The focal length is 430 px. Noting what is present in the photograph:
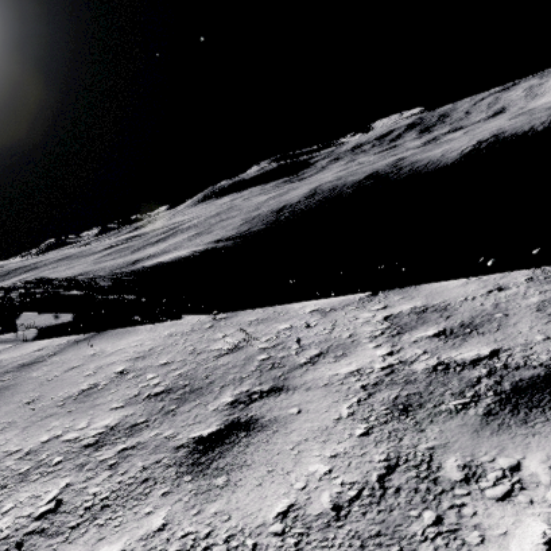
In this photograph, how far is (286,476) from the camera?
4.57ft

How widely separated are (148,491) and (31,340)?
818 cm

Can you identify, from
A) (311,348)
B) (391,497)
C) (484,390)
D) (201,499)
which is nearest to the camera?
(391,497)

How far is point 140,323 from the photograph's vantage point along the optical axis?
1003 centimetres

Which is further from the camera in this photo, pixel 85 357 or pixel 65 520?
pixel 85 357

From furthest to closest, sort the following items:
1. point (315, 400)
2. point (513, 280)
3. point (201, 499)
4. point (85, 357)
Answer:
point (85, 357) → point (513, 280) → point (315, 400) → point (201, 499)

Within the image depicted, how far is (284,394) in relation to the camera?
206 centimetres

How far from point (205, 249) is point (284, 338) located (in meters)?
63.1

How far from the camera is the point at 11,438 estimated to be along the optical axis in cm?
224

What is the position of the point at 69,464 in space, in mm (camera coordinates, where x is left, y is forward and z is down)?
(910, 1798, 835)

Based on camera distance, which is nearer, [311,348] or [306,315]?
[311,348]

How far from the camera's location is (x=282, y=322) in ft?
10.7

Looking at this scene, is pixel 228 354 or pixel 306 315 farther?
pixel 306 315

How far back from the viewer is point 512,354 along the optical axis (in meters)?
1.95

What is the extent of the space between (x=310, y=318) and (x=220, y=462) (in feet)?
5.77

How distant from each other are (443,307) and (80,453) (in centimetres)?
222

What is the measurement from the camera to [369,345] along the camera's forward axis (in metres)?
2.48

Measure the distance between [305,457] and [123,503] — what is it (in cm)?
64

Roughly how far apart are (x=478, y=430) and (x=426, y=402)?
0.86 feet

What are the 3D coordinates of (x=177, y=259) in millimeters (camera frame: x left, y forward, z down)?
(14859, 62340, -2200)

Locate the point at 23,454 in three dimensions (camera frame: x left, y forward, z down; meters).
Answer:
(1.26, 2.01, 0.90)

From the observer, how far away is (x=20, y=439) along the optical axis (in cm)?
220

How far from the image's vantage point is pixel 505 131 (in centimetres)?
8411
